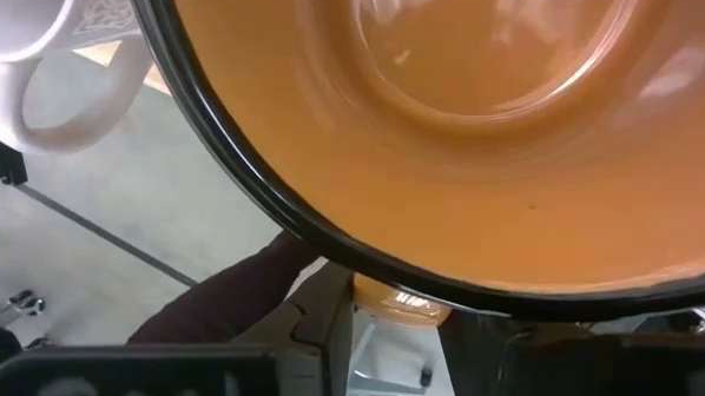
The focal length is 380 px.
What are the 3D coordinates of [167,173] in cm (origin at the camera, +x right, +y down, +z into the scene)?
(-82.1, -10.8, 169.1)

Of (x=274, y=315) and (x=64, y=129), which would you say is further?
(x=64, y=129)

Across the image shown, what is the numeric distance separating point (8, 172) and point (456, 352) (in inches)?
26.16

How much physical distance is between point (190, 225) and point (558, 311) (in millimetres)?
1900

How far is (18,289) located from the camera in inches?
108.78

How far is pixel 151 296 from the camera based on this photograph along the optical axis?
2.17 meters

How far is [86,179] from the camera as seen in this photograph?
1.92 metres

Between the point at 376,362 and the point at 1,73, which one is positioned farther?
the point at 376,362

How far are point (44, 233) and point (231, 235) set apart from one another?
4.798 feet

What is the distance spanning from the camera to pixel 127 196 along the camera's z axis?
1.86 meters

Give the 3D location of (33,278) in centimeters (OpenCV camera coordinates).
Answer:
(-221.1, 56.0, 260.9)

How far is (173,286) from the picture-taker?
205.8 cm

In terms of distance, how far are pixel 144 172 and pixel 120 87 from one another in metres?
1.80

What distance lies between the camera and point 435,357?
1579mm

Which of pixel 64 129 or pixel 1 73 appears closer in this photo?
pixel 1 73

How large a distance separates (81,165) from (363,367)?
5.539 ft

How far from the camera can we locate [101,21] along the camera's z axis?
0.327 ft

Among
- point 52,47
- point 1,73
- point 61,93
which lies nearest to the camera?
point 52,47

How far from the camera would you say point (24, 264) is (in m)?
2.56

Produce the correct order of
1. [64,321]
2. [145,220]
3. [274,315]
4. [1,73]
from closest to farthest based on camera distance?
[274,315], [1,73], [145,220], [64,321]

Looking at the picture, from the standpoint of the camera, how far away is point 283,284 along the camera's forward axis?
963 mm

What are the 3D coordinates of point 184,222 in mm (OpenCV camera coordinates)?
(-793, 114, 1797)

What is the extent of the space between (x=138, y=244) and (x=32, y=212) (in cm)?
83.2
